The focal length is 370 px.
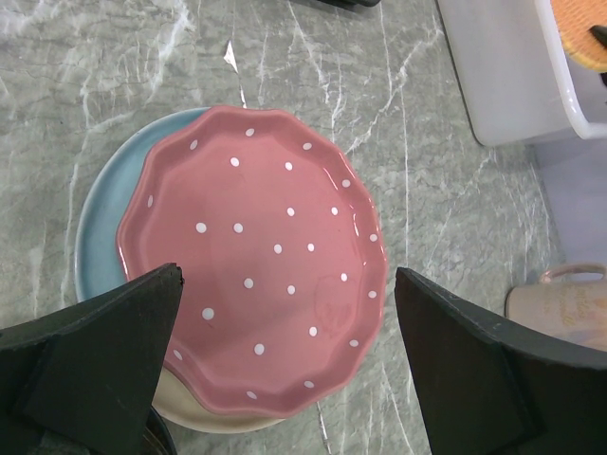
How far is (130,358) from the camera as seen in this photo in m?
0.106

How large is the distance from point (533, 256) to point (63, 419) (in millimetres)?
635

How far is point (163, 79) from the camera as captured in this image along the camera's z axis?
0.801ft

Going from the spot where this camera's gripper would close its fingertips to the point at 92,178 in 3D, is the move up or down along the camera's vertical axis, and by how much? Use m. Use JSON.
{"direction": "up", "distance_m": 0.046}

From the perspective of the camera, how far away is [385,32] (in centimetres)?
42.4

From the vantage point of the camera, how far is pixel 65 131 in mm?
202

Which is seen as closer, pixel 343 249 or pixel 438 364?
pixel 438 364

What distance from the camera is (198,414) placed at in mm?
209

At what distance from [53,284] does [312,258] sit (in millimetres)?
157

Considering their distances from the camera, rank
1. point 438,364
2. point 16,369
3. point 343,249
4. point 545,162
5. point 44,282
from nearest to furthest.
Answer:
point 16,369
point 438,364
point 44,282
point 343,249
point 545,162

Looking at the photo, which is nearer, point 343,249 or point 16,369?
point 16,369

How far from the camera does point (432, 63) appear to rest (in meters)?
0.478

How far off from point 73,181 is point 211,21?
0.161 metres

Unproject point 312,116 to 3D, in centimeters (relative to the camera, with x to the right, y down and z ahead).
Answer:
(0.9, -9.9, 32.4)

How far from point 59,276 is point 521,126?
0.501 m

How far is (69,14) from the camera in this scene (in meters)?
0.215

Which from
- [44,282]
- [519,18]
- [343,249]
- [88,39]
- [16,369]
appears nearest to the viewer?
[16,369]

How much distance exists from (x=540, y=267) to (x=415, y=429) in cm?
38.2

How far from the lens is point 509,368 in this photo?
0.066 metres

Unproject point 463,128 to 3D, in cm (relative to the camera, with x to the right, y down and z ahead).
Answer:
(21.8, -13.7, 49.9)

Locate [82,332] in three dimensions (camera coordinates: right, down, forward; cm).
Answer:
(-5.0, 2.3, 8.3)

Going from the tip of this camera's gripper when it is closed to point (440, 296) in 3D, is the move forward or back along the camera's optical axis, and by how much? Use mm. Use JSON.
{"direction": "back", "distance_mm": 42}

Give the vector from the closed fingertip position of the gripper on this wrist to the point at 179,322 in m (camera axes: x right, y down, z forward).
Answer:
(-0.061, 0.033, 0.054)

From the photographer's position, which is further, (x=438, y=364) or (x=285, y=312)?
(x=285, y=312)

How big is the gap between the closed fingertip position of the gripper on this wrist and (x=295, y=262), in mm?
109

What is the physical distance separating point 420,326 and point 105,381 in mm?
90

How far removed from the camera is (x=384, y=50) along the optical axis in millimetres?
415
